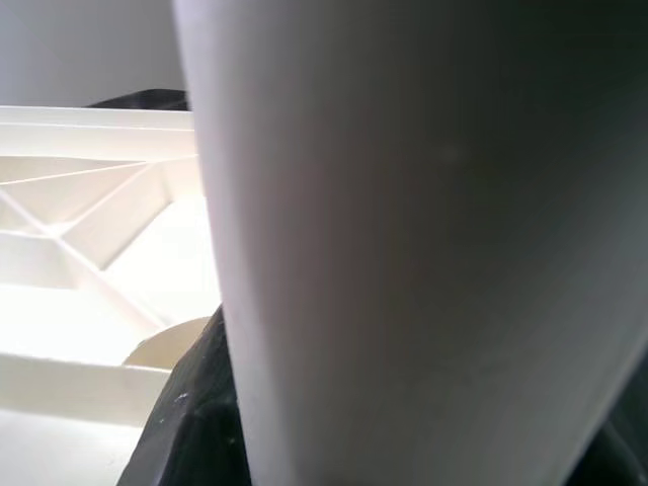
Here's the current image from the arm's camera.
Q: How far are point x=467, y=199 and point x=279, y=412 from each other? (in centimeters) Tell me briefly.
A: ~4.1cm
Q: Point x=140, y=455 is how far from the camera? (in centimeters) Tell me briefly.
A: 6.0cm from the camera.
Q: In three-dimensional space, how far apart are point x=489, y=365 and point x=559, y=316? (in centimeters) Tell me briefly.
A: I'd say 1.1cm.
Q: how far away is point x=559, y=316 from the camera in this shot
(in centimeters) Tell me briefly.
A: It's roughly 5.3cm from the lens.
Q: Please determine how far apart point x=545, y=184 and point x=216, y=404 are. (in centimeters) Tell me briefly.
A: I'd say 5.3cm.
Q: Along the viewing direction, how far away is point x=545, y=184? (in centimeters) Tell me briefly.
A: Looks like 4.4cm.
